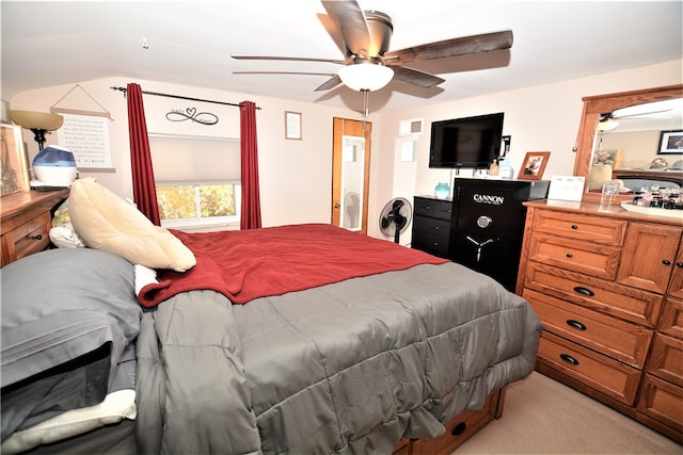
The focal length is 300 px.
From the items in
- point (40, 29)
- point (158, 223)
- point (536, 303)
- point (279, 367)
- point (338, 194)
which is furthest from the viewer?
point (338, 194)

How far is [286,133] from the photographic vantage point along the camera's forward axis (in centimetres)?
402

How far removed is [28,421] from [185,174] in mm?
3194

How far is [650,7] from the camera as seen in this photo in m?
1.49

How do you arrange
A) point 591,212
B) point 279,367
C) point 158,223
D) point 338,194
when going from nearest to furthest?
1. point 279,367
2. point 591,212
3. point 158,223
4. point 338,194

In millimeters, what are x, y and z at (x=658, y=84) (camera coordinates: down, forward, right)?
(-1101, 2289, 2444)

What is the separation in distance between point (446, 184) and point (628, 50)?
6.42 ft

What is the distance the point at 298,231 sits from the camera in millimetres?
2930

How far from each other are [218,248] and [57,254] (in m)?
1.22

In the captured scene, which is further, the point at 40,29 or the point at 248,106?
the point at 248,106

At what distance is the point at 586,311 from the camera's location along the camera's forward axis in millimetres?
2092

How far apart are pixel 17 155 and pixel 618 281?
3.53 m

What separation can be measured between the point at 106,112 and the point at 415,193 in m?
3.80

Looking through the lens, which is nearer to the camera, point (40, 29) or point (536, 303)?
point (40, 29)

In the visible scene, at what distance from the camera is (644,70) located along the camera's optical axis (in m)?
2.35

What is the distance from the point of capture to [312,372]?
108cm

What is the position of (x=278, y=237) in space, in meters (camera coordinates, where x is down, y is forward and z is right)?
(0.09, 2.71, -0.58)

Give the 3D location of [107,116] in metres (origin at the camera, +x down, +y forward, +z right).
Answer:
(-1.11, 2.97, -2.34)

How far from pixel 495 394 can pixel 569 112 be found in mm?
2605

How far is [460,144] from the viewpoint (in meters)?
3.68

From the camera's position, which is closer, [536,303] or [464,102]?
[536,303]

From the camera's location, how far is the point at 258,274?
69.1 inches

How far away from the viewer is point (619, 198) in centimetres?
246
